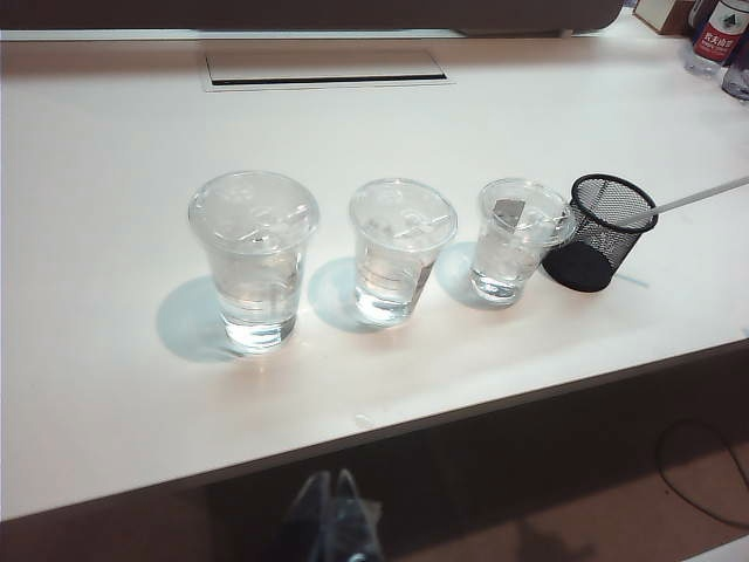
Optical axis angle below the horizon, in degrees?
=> Approx. 48°
